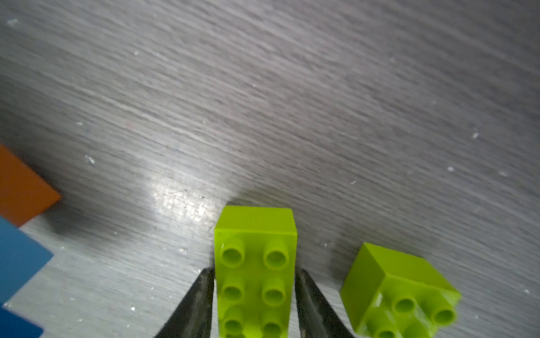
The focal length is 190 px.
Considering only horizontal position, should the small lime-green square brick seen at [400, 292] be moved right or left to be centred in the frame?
Left.
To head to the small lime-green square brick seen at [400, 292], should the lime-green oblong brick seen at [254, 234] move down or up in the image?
Down.
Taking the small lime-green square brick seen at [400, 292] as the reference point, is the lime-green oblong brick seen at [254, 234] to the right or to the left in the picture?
Left.
